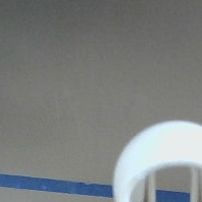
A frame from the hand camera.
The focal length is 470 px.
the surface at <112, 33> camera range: 24.9 cm.
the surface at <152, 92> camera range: 25.8 cm.
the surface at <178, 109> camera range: 26.1 cm.
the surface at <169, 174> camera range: 27.9 cm.
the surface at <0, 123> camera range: 28.1 cm.
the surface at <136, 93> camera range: 26.0 cm.
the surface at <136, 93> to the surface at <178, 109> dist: 2.6 cm.
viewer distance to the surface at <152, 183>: 13.6 cm.
